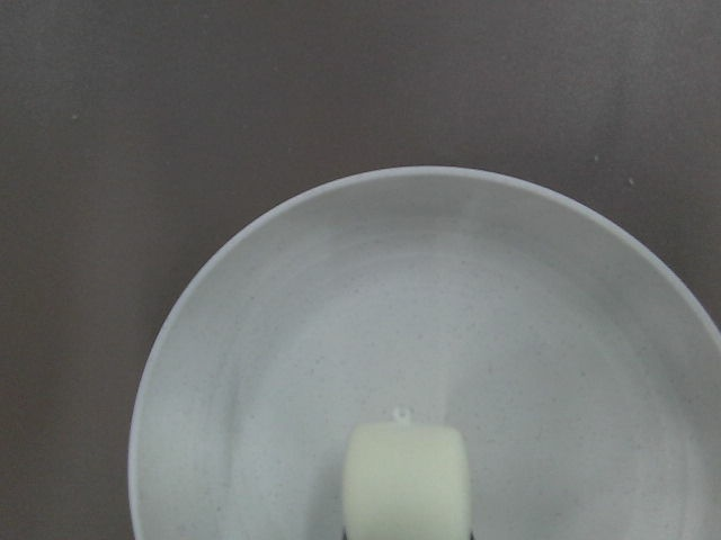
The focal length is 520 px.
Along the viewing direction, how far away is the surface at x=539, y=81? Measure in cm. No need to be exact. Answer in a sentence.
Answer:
The surface at x=539, y=81 has a depth from the camera of 19 cm.
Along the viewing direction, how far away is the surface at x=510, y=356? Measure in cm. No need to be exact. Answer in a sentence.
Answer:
The surface at x=510, y=356 has a depth from the camera of 18 cm.
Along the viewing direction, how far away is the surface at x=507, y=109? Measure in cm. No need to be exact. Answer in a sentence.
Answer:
The surface at x=507, y=109 has a depth from the camera of 19 cm.
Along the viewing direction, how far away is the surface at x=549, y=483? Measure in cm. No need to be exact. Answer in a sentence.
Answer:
The surface at x=549, y=483 has a depth from the camera of 18 cm.
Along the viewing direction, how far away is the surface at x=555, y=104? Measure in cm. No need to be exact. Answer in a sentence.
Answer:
The surface at x=555, y=104 has a depth from the camera of 19 cm.
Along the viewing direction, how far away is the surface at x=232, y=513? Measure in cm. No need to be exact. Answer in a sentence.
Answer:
The surface at x=232, y=513 has a depth from the camera of 19 cm.
